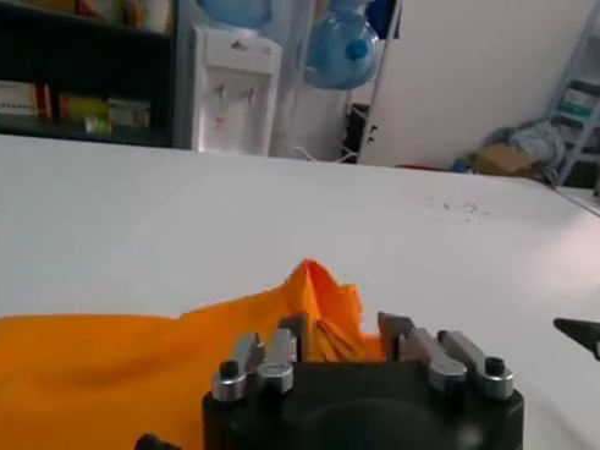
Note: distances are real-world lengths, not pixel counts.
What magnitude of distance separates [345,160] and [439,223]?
4.789 feet

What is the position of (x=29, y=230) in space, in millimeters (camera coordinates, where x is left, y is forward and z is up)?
(243, 379, -5)

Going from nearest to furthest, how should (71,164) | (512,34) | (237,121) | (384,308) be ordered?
(384,308) → (71,164) → (237,121) → (512,34)

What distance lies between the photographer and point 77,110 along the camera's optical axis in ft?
5.324

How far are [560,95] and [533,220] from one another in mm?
2211

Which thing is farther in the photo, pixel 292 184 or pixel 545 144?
pixel 545 144

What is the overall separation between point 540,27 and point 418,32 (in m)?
0.739

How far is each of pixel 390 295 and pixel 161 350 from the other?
0.695ft

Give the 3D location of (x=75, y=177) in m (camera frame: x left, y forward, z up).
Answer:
(0.260, 0.484, 0.054)

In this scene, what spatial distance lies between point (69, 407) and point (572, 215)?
77.7 cm

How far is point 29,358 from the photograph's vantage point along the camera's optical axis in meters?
0.260

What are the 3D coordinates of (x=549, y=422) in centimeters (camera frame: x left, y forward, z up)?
(-18.3, 27.8, -14.5)

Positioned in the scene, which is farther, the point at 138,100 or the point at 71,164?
the point at 138,100

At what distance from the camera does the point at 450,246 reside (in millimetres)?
496

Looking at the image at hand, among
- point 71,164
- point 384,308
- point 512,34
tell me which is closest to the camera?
point 384,308

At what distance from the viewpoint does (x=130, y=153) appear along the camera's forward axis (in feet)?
1.877

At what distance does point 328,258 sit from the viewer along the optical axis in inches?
16.70

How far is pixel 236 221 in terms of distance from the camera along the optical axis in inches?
18.00

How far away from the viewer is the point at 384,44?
157.3 centimetres

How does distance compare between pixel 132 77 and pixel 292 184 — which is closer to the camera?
pixel 292 184

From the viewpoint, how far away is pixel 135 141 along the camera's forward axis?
1.559m

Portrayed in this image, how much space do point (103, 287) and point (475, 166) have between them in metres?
2.311

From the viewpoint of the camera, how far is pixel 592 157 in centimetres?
221.0
